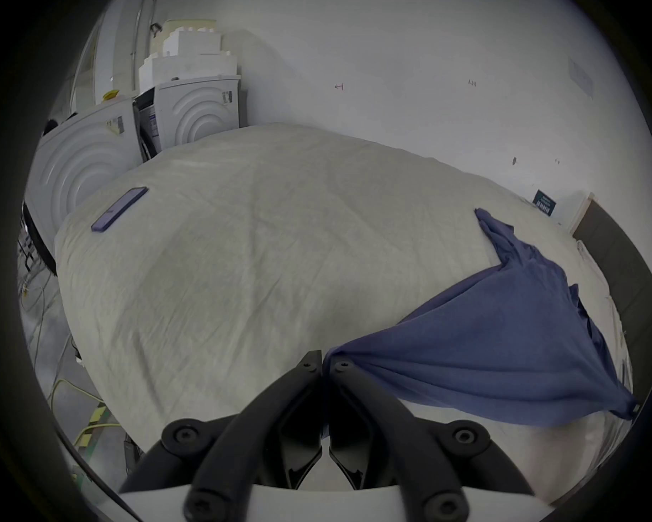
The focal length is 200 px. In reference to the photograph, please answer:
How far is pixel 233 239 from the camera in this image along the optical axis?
24.8 cm

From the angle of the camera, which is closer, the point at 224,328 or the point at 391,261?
the point at 224,328

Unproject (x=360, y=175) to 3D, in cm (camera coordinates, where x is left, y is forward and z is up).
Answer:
(-8.0, 43.5, 19.7)

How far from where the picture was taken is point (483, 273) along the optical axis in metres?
0.243

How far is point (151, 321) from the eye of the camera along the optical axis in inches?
6.05

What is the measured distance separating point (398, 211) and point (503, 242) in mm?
225

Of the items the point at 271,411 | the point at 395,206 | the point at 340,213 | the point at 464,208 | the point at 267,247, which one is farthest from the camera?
the point at 464,208

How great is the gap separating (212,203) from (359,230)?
0.826 ft

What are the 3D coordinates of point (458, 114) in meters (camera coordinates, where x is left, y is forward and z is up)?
(-0.629, 0.655, 0.703)

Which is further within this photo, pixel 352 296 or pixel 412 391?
pixel 352 296

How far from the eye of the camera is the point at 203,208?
0.961 ft

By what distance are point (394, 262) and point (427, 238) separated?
9.3 centimetres

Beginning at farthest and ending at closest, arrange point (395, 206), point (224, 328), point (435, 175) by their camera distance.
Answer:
point (435, 175) → point (395, 206) → point (224, 328)

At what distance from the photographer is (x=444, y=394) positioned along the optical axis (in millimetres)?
132

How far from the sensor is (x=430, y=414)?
12.7 cm

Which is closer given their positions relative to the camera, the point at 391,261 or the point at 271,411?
the point at 271,411

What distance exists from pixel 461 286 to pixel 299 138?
0.727m

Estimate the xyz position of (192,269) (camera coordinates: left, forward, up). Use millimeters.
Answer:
(159, 207, -9)

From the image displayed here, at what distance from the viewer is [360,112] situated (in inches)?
33.46

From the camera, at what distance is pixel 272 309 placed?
186 millimetres

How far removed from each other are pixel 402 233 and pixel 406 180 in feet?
0.827

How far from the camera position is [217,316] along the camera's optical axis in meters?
0.173

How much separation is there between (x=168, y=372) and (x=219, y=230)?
0.196m
